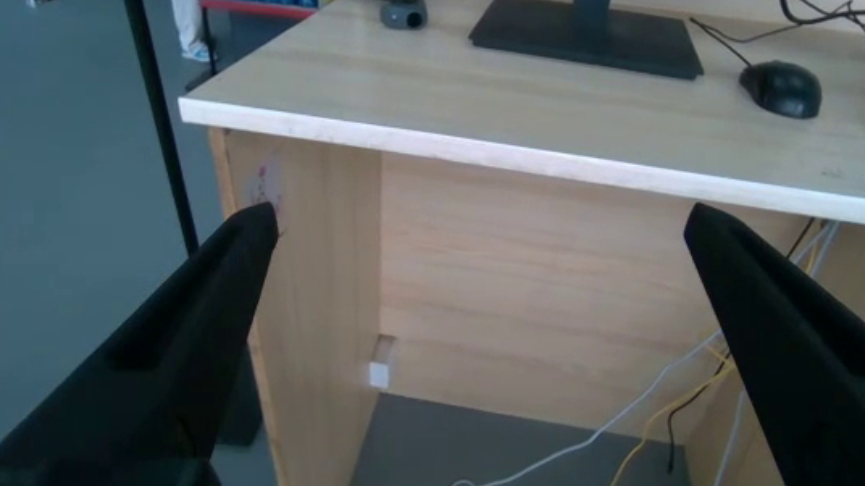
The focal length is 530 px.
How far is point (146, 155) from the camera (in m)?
1.88
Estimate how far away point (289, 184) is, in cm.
54.8
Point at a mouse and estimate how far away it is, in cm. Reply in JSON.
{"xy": [781, 84], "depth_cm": 46.3}
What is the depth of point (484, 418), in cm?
127.3
